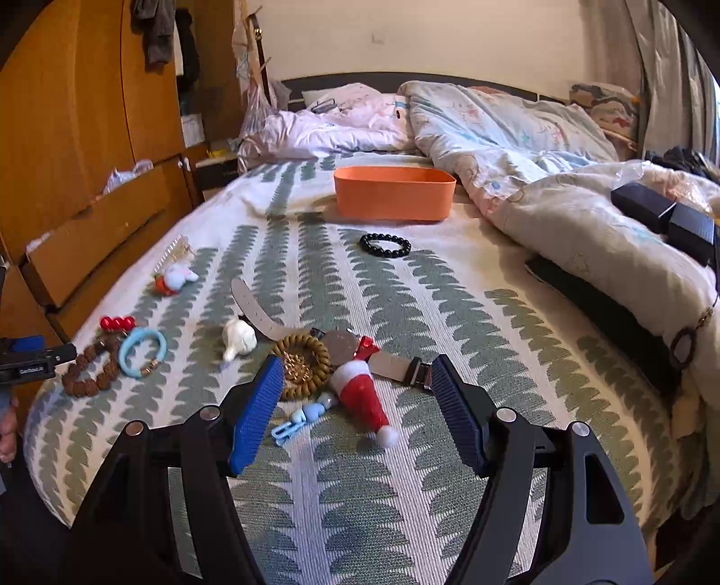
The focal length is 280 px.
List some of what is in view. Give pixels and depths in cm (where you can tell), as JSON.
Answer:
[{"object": "bed", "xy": [450, 293], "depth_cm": 27.1}, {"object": "orange box", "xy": [393, 193], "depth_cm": 39.7}, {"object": "blue bracelet", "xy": [141, 351]}, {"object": "necklace", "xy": [88, 365]}]

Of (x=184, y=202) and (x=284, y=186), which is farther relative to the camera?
(x=184, y=202)

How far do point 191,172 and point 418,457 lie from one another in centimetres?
189.4

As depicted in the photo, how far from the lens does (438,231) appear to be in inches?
16.17

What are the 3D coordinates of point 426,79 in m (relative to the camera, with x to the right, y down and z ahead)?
(0.436, -1.288, 1.323)

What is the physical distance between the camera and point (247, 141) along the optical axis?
0.99 meters

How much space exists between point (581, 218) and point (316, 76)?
1.73m

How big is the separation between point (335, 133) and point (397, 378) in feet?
3.14

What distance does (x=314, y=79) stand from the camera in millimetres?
1353

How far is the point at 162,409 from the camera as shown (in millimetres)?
188

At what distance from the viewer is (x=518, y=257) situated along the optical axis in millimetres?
344

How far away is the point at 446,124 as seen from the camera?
0.90 meters

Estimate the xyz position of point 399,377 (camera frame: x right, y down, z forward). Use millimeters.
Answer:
(33, 67, 202)

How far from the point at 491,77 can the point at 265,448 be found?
6.886ft

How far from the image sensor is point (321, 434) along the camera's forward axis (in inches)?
6.87

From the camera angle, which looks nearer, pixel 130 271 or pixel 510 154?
pixel 130 271

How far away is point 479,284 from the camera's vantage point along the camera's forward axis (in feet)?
0.97

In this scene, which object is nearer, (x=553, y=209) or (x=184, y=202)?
(x=553, y=209)
